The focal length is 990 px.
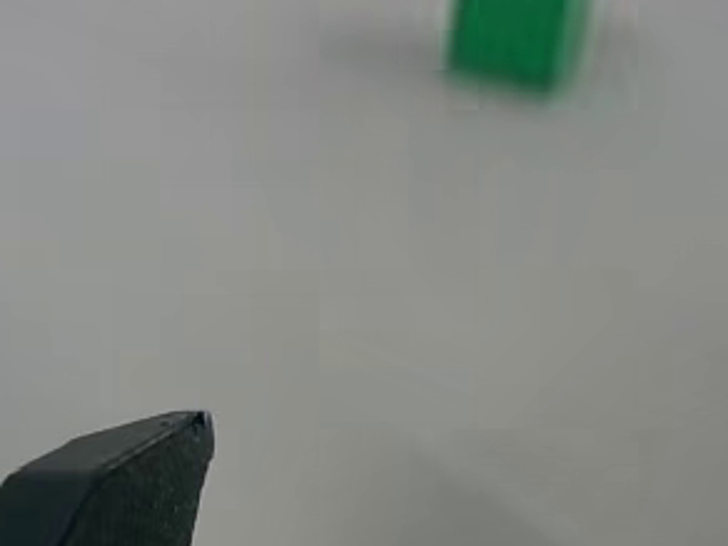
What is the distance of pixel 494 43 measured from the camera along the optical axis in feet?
0.945

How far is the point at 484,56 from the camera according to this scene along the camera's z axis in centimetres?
29.1

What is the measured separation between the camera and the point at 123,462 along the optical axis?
80 mm

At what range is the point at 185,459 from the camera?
0.315ft

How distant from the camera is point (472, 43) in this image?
29.0cm

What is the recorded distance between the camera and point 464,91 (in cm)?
29.1

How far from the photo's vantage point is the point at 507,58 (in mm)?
289
